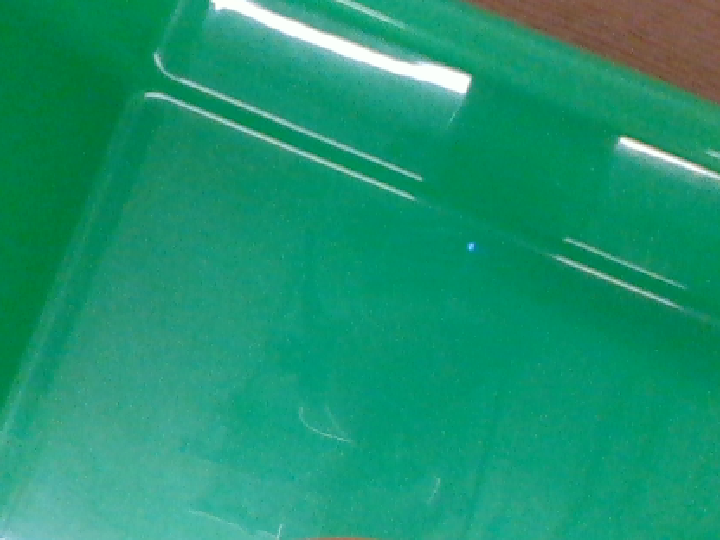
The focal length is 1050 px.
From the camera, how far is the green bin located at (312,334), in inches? Roughly 13.4 inches
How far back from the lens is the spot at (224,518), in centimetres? Roughly 34.4 centimetres
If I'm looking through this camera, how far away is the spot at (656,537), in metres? Roughly 0.338 metres
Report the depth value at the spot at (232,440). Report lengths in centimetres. Roughly 34.3 centimetres
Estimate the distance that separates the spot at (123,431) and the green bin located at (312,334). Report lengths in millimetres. Roughly 70 millimetres
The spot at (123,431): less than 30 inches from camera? Yes
